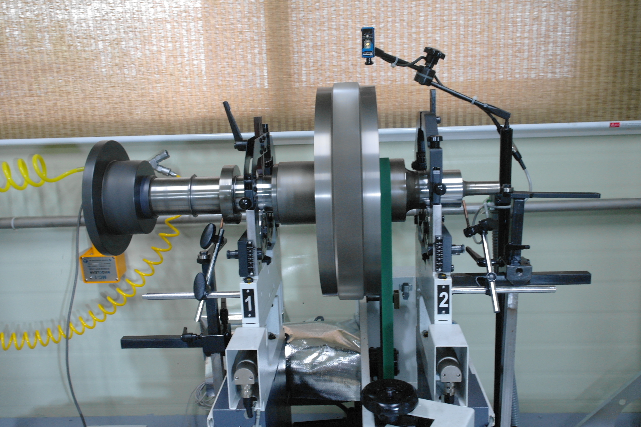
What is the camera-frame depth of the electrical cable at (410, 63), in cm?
102.5
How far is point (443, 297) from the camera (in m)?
0.891
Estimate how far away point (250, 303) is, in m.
0.909
